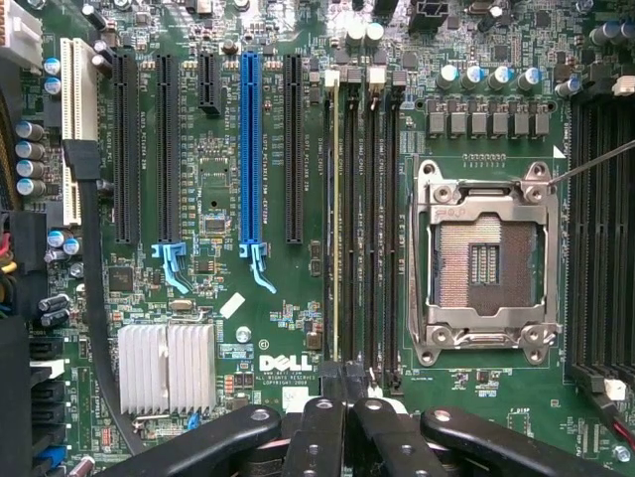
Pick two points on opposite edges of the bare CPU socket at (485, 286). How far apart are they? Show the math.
Real span: about 8.2 cm
Opposite edges: (485, 183), (485, 348)
Apparent span = 348 - 183 = 165 px
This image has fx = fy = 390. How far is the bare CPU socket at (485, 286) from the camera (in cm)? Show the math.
Distance = focal length * real span / apparent span = 390 * 8.2 / 165 = 19.4 cm
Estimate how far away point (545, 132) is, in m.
0.189
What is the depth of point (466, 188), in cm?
19.4
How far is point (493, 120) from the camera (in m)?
0.189
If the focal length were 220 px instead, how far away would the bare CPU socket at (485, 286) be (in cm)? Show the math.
Distance = focal length * real span / apparent span = 220 * 8.2 / 165 = 10.9 cm
